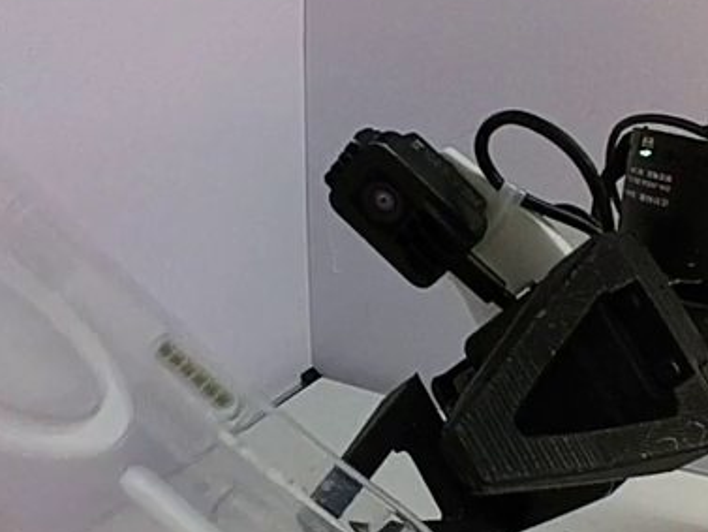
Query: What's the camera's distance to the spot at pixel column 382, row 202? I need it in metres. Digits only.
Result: 0.216
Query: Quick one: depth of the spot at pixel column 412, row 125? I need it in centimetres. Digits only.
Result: 81.6
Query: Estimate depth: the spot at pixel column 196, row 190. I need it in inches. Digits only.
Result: 29.3
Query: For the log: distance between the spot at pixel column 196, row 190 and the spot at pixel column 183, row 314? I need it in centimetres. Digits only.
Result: 14.8
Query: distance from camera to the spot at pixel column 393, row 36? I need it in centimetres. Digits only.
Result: 79.9
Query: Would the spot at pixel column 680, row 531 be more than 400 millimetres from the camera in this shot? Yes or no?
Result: Yes
